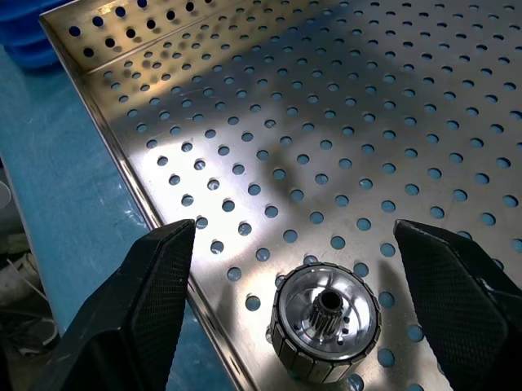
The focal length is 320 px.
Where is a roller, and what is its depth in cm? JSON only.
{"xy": [326, 322], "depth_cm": 9.5}
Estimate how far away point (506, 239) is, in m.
0.131
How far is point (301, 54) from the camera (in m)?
0.198
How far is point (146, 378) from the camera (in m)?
0.064
